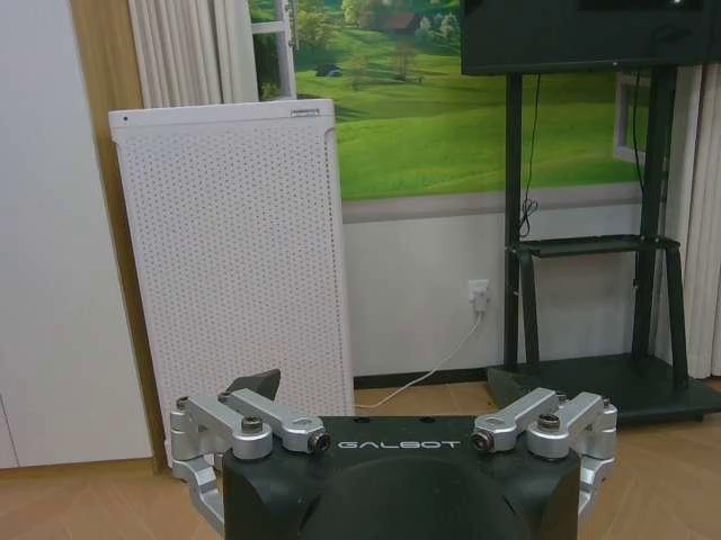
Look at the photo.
Q1. Where in the image can you see a wall socket?
A1. (480, 297)

Q2. how far away is the spot at pixel (389, 135) from the camera in this shot
Round it. Say it as you would aloud.
A2. One hundred sixty centimetres

Q3. Depth of the spot at pixel (652, 430) from the viewer? Round it. Say it as you would aloud.
A3. One hundred forty-two centimetres

